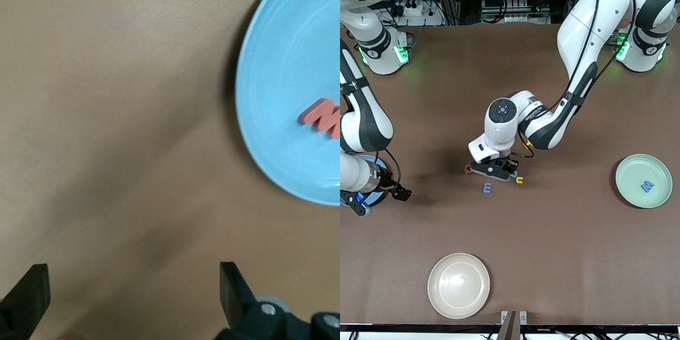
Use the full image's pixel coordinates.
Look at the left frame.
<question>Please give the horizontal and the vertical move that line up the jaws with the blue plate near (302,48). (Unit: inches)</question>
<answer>Roughly 4.7 inches right and 5.4 inches up.</answer>
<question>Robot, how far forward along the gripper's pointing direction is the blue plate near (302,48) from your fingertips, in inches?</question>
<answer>2.5 inches along the approach axis.</answer>
